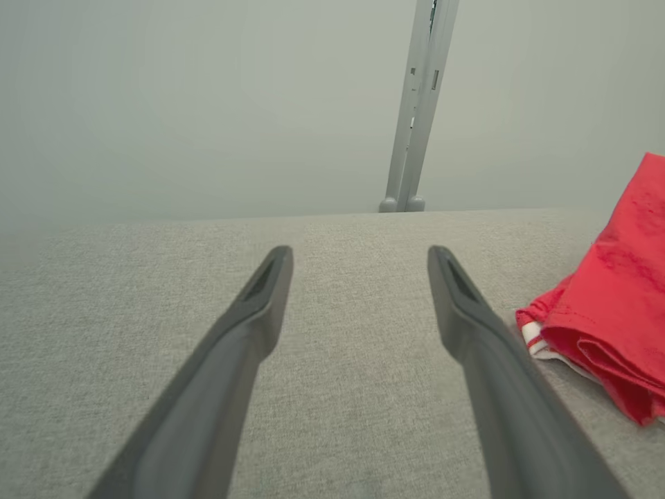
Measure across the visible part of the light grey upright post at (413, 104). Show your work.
Physical span ≈ 7.5 cm
Edges: (400, 102), (436, 109)
Apparent span = √((436 − 400)² + (109 − 102)²) = 37 px
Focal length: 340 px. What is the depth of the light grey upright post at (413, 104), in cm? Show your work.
Depth = focal length × physical span ÷ apparent span = 340 × 7.5 ÷ 37 = 68.9 cm
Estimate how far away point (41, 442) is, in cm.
15.4
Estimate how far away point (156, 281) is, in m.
0.259
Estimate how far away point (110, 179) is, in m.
0.587
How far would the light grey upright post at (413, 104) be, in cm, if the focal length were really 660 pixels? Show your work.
Depth = focal length × physical span ÷ apparent span = 660 × 7.5 ÷ 37 = 133.8 cm
